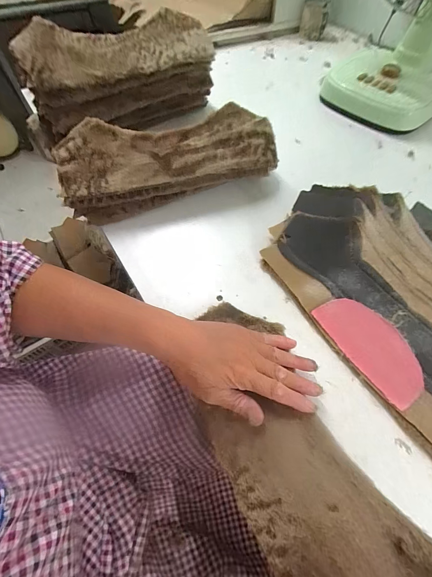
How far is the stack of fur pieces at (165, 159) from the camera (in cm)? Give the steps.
Opposite edges: (58, 181), (267, 119)
True size ≈ 36.7 cm
Size in pixels = √((267 - 58)² + (181 - 119)²) = 218 px
Focal length ≈ 270 px
Distance = focal length × true size / size in pixels = 270 × 36.7 / 218 = 45.5 cm
